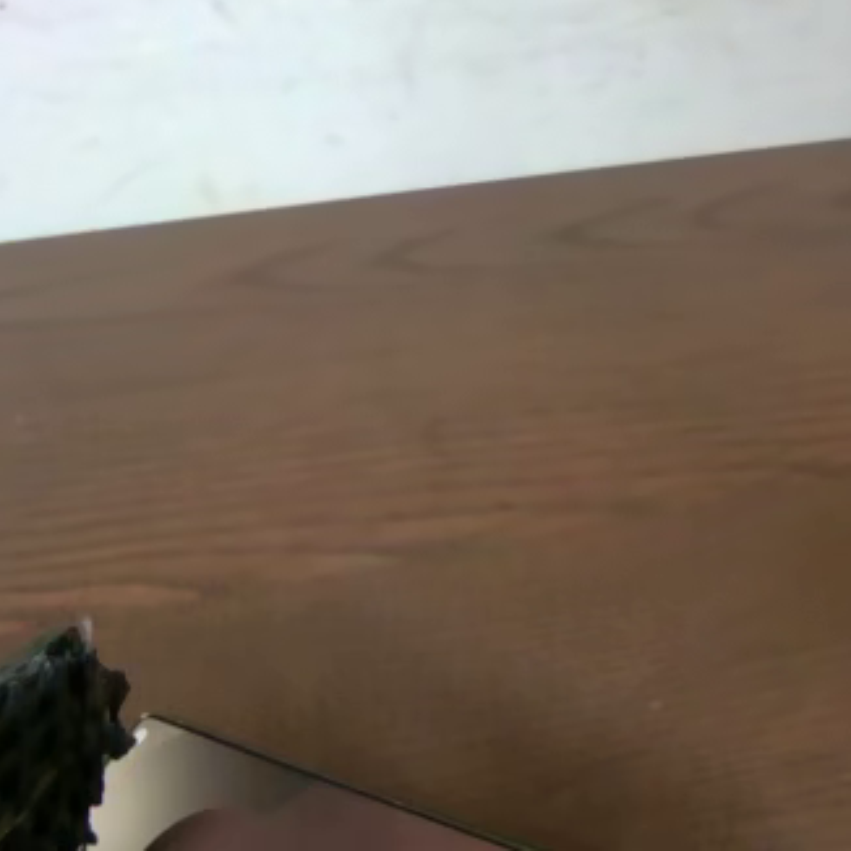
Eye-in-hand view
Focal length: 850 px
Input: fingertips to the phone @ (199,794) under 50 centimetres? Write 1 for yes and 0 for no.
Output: 1
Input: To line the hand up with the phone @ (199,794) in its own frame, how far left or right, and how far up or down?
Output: left: 9.2 centimetres, down: 13.9 centimetres
